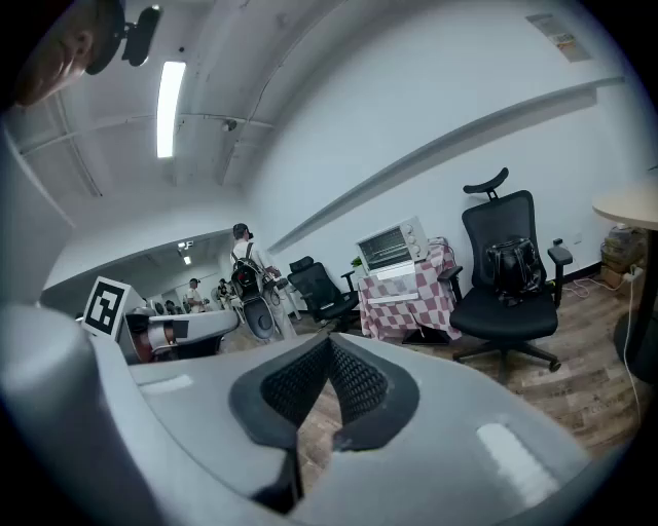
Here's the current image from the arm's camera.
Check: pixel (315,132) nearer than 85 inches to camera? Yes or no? yes
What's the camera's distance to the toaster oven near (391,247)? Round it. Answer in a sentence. I'd estimate 37 inches.
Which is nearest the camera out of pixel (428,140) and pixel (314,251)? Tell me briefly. Closer: pixel (428,140)
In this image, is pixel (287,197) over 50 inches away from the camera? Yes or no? yes
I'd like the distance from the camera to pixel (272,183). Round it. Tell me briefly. Roughly 87 inches from the viewpoint.
